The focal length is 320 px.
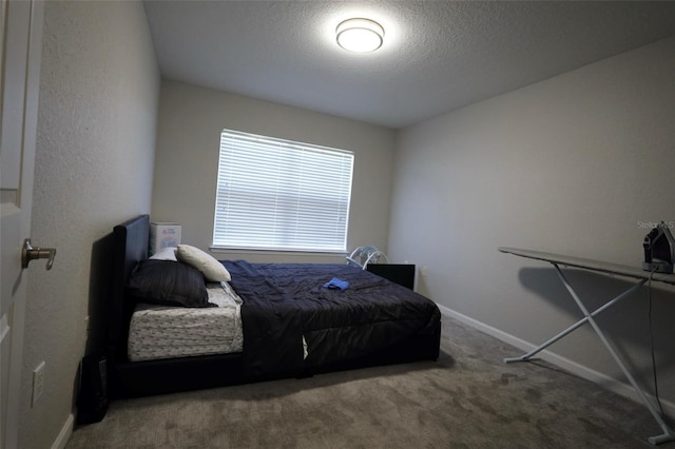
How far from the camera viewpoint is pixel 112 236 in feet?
6.24

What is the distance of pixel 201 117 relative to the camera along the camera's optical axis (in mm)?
3842

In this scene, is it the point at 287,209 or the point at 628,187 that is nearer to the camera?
the point at 628,187

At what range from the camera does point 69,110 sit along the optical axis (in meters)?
1.23

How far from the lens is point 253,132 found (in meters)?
4.11

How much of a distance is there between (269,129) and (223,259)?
5.92 feet

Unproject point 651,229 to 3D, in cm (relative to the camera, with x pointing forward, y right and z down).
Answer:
(220, 218, 3)

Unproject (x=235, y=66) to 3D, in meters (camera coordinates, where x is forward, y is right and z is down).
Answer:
(3.17, -1.02, -1.58)

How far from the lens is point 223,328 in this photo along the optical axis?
1.97 m

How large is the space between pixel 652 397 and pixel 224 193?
438cm

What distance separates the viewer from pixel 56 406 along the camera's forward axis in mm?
1336

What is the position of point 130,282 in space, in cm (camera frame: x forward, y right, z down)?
(188, -123, 35)

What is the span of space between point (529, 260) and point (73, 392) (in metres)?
3.42

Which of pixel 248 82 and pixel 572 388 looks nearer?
pixel 572 388

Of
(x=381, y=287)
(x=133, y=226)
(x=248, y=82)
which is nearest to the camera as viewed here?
(x=133, y=226)

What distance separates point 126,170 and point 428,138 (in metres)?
3.53

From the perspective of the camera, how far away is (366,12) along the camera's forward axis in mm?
2162

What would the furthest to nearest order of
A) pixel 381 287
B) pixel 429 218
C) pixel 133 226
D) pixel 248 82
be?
pixel 429 218 → pixel 248 82 → pixel 381 287 → pixel 133 226

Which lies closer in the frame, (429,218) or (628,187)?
(628,187)

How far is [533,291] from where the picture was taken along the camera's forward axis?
292cm

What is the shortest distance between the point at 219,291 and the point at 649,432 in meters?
2.91

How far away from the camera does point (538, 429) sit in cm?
183

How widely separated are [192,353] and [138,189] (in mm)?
1681
